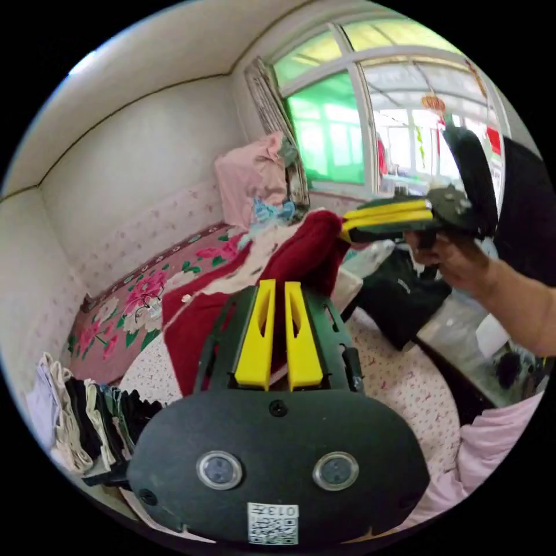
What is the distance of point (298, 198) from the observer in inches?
48.12

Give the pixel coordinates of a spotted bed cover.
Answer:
(405,381)

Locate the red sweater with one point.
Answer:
[302,260]
